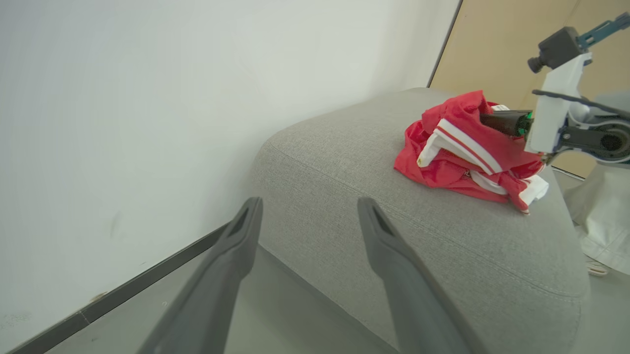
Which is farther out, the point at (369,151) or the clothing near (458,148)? the point at (369,151)
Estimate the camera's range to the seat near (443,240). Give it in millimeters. 293 mm
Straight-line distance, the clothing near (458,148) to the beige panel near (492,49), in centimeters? 173.0 cm
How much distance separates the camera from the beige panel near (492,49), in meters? 1.500 m
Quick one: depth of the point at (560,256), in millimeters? 271 mm
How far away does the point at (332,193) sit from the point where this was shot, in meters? 0.359 m
